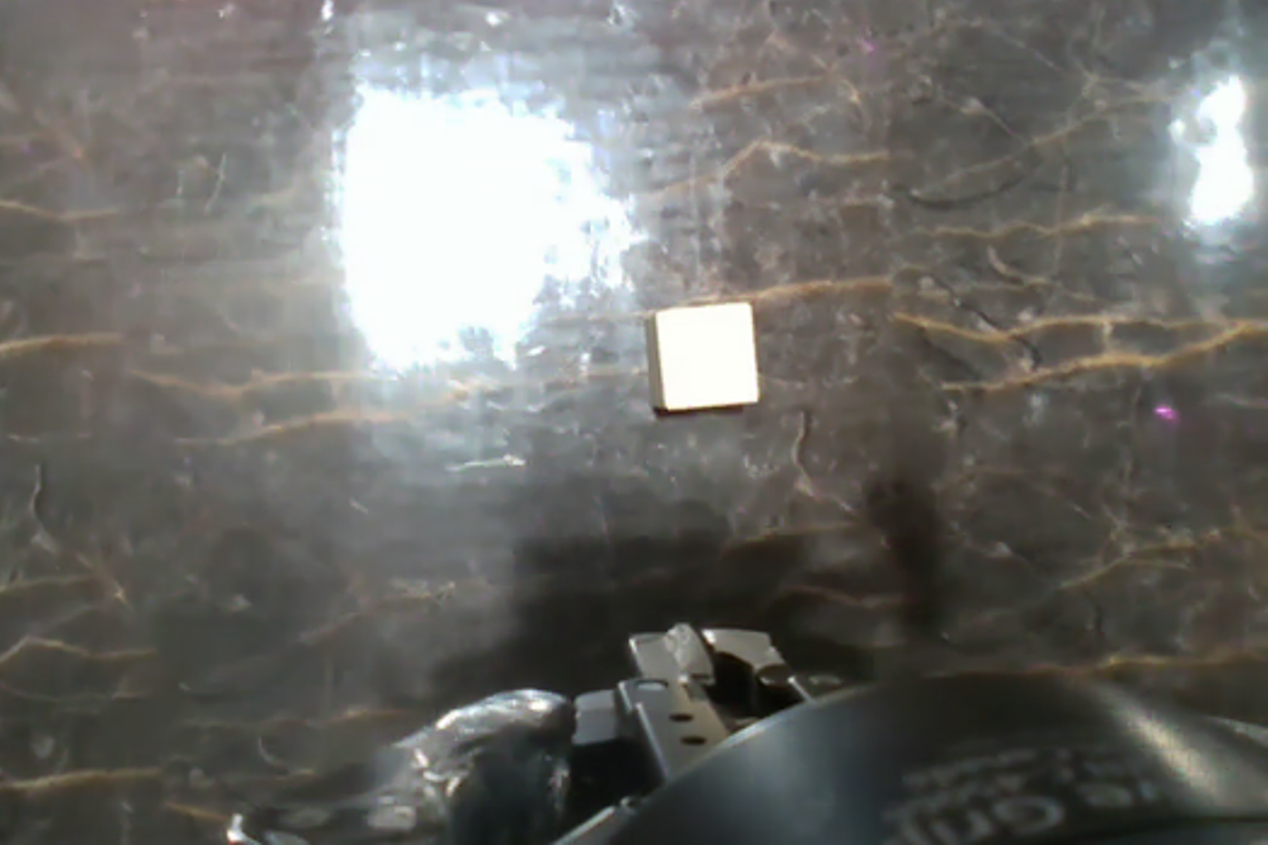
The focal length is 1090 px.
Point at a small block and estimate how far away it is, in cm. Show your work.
Position in the image: (700, 337)
Edges: (650, 362), (754, 352)
Apparent span = √((754 - 650)² + (362 - 352)²) = 104 px
Actual span ≈ 3.2 cm
Depth = focal length × actual span / apparent span = 1090 × 3.2 / 104 = 33.5 cm
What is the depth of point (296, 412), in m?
0.369
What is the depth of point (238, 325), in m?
0.368
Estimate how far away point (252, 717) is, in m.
0.372
